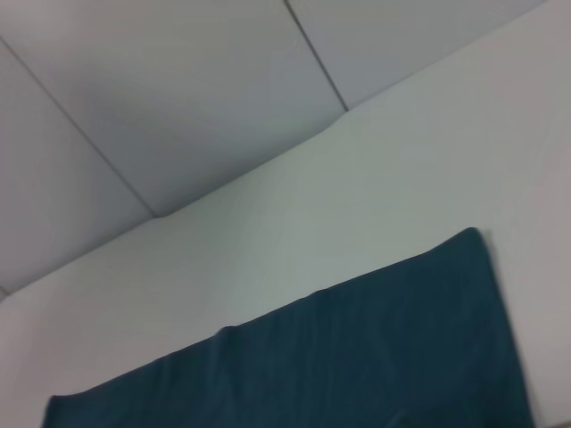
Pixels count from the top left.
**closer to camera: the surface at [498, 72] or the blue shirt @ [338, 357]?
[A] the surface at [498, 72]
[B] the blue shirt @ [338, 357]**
[B]

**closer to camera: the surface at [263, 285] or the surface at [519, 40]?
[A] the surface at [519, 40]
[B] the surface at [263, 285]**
[B]

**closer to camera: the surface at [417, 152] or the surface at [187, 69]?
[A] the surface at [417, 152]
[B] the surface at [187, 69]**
[A]

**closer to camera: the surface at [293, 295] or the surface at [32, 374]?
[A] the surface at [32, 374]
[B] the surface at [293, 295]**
[B]

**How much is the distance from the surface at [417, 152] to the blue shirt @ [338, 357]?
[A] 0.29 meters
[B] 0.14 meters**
[A]

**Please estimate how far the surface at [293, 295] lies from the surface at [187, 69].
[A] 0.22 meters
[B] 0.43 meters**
[B]

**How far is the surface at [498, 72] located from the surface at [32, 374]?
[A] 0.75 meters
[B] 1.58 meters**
[A]

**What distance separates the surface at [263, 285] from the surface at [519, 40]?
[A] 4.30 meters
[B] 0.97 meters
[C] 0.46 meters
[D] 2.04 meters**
[C]

